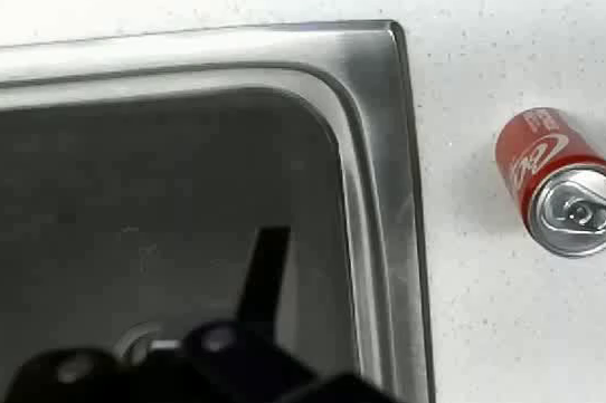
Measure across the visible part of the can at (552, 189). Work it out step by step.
True size ≈ 5.2 cm
Opposite edges: (522, 220), (594, 149)
Size in the image = √((594 − 522)² + (220 − 149)²) = 101 px
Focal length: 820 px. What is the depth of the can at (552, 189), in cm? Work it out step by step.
Distance = focal length × true size / size in the image = 820 × 5.2 / 101 = 42.2 cm
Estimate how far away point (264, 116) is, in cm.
63.7
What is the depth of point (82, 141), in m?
0.646
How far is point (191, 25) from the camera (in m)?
0.492
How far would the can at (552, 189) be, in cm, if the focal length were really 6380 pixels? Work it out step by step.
Distance = focal length × true size / size in the image = 6380 × 5.2 / 101 = 328.5 cm
